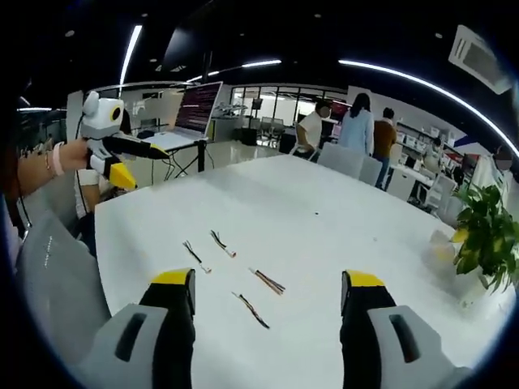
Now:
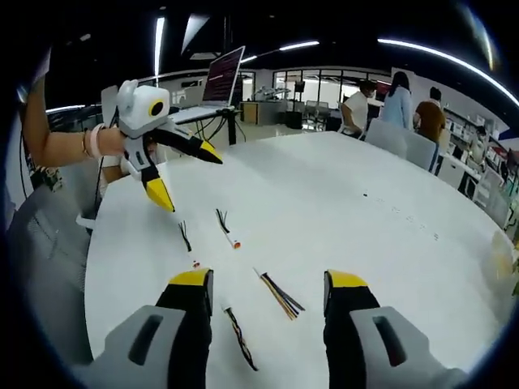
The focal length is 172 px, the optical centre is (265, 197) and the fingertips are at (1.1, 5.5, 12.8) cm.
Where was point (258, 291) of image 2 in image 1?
[254, 284]
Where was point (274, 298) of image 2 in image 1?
[267, 285]
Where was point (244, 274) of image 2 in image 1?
[242, 274]
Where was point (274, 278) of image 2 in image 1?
[263, 273]
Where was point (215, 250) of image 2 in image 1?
[218, 259]
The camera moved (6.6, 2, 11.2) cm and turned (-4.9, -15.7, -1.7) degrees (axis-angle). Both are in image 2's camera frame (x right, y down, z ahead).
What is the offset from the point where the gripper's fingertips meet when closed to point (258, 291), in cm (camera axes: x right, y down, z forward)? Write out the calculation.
In image 1: (254, 284)
Lens distortion: large, but it mostly cancels out here
Corrected for the turn = (254, 284) rotated by (4.9, 15.7, 1.7) degrees = (299, 268)
Disparity in x = 299 - 258 = 41 px
Pixels from centre = 299 - 265 = 34 px
Depth = (focal length · move right - pixels from centre · move ahead) / disparity = (172 · 6.6 - 34 · 11.2) / 41 = (1135.2 - 380.8) / 41 = 754.4 / 41 = 18.4 cm
Right of the camera ≈ -0.9 cm
Down from the camera ≈ 11.2 cm
From the fingertips = (right, down, depth) - fingertips = (-0.9, 11.2, 18.4) - (1.1, 5.5, 12.8) = (-2.0, 5.7, 5.6) cm
Would closing now pinch that exact spot? no
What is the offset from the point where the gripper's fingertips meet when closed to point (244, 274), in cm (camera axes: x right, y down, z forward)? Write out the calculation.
In image 1: (242, 274)
Lens distortion: small
Corrected for the turn = (242, 274) rotated by (4.9, 15.7, 1.7) degrees = (287, 257)
Disparity in x = 287 - 244 = 43 px
Pixels from centre = 287 - 265 = 22 px
Depth = (focal length · move right - pixels from centre · move ahead) / disparity = (172 · 6.6 - 22 · 11.2) / 43 = (1135.2 - 246.4) / 43 = 888.8 / 43 = 20.7 cm
Right of the camera ≈ -2.8 cm
Down from the camera ≈ 10.0 cm
From the fingertips = (right, down, depth) - fingertips = (-2.8, 10.0, 20.7) - (1.1, 5.5, 12.8) = (-3.9, 4.5, 7.9) cm
Would closing now pinch that exact spot? no
